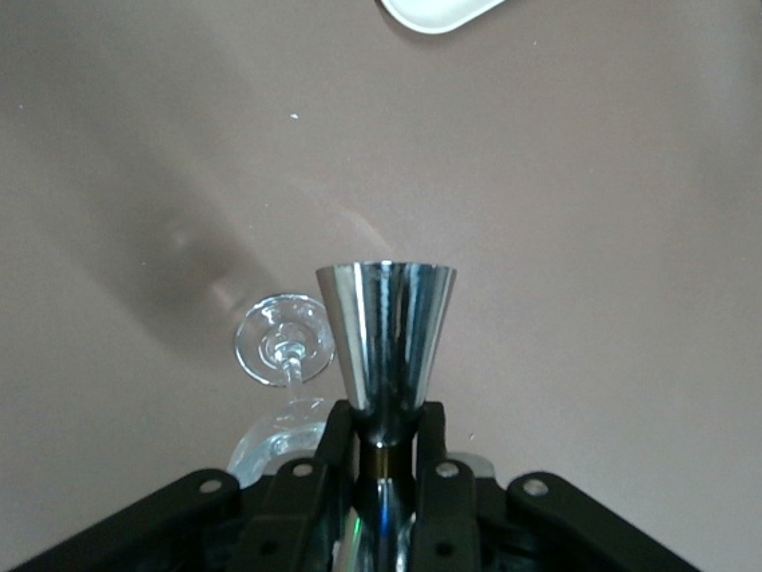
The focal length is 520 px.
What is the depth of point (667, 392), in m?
0.489
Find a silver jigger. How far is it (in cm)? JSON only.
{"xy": [384, 305], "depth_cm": 13.3}
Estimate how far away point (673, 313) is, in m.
0.456
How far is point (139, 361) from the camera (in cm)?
32.9
